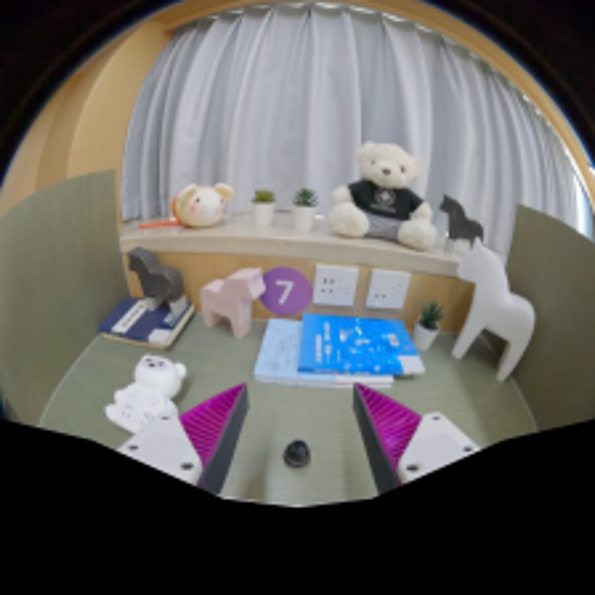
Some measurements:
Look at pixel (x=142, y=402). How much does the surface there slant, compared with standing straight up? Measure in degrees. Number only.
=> 79
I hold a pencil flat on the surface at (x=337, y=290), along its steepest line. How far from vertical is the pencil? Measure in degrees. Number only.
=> 2
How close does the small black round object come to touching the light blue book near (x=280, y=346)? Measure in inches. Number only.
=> 5.5
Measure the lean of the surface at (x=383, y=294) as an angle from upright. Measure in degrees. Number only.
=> 1
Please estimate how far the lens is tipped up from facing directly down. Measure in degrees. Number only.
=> 62
